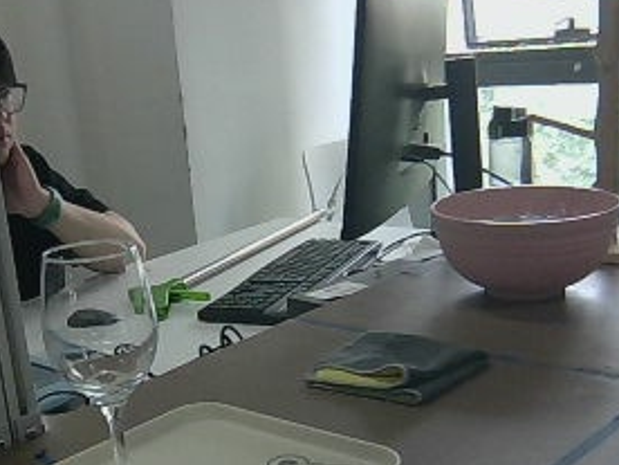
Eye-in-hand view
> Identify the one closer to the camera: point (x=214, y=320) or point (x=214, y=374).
Point (x=214, y=374).
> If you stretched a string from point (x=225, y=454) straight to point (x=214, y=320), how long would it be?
68.7 centimeters.
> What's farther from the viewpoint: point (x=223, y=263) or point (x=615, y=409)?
Point (x=223, y=263).
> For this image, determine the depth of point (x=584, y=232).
112.8 centimeters.
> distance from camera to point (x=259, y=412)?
89.5 centimeters.
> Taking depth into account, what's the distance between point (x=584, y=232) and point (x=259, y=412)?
42.4 centimeters.
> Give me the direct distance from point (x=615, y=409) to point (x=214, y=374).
35.7 centimeters.
